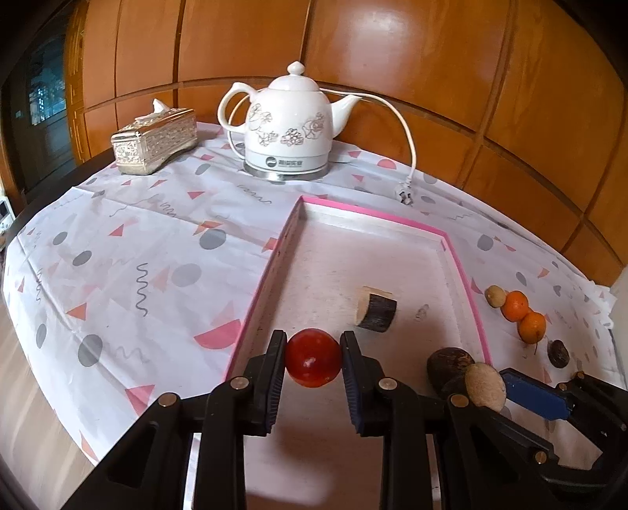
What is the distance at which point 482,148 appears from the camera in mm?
353

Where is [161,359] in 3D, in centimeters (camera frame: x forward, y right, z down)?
(14.6, -11.1, 6.4)

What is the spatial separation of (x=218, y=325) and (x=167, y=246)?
0.397 feet

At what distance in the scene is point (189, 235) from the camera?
0.800ft

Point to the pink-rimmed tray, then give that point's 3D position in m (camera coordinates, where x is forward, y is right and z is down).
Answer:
(418, 278), at (0.241, 0.115, 0.005)

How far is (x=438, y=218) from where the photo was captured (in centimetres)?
32.7

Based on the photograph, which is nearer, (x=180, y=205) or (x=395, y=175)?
(x=180, y=205)

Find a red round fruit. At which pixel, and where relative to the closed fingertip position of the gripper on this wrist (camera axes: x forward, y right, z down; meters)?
(313, 357), offset (-0.025, 0.001, 0.004)

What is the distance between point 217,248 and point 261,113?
0.22 m

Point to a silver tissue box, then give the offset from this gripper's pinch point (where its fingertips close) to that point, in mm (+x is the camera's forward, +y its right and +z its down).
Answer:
(155, 142), offset (205, -295, -281)

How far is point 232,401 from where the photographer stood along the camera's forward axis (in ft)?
0.23

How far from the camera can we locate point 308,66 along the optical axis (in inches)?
14.20

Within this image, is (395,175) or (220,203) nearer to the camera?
(220,203)

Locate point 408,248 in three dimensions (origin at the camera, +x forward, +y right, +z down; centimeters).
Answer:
(27.5, 11.8, -3.1)

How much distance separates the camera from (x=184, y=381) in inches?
5.45

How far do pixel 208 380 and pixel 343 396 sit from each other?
9.3 cm

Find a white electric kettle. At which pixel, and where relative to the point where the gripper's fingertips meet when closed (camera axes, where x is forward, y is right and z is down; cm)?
(288, 125), offset (16.8, -3.3, -24.7)

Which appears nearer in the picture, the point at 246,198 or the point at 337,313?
the point at 337,313

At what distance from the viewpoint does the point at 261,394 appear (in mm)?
75

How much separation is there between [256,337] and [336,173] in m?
0.33

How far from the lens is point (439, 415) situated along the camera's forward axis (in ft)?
0.20
